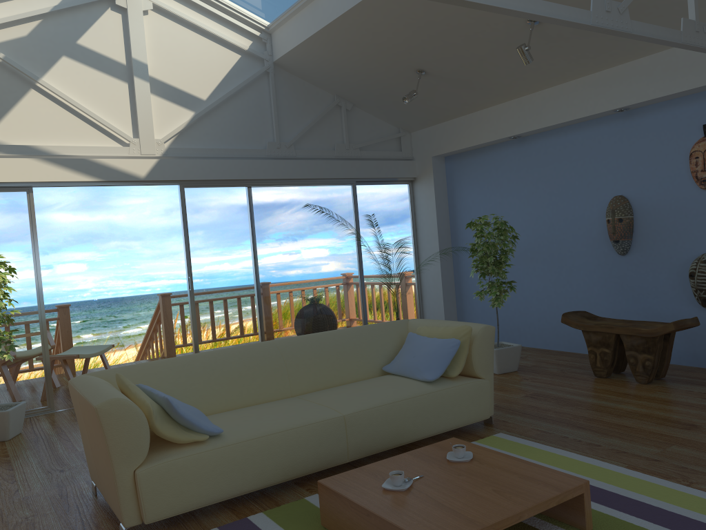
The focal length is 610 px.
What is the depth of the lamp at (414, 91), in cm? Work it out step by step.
Edges: (423, 69), (405, 104)
Real size ≈ 37.9 cm
Apparent size = √((423 − 405)² + (104 − 69)²) = 39 px
Distance = focal length × real size ÷ apparent size = 610 × 37.9 ÷ 39 = 592.8 cm
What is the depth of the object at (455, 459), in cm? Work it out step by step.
Edges: (446, 456), (473, 456)
Real size ≈ 12.4 cm
Apparent size = 473 − 446 = 27 px
Distance = focal length × real size ÷ apparent size = 610 × 12.4 ÷ 27 = 280.1 cm
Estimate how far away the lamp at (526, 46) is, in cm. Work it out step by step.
Edges: (530, 19), (524, 64)
Real size ≈ 35.8 cm
Apparent size = √((530 − 524)² + (64 − 19)²) = 45 px
Distance = focal length × real size ÷ apparent size = 610 × 35.8 ÷ 45 = 485.3 cm
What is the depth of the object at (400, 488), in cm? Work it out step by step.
Edges: (381, 485), (412, 484)
Real size ≈ 12.8 cm
Apparent size = √((412 − 381)² + (485 − 484)²) = 31 px
Distance = focal length × real size ÷ apparent size = 610 × 12.8 ÷ 31 = 251.9 cm
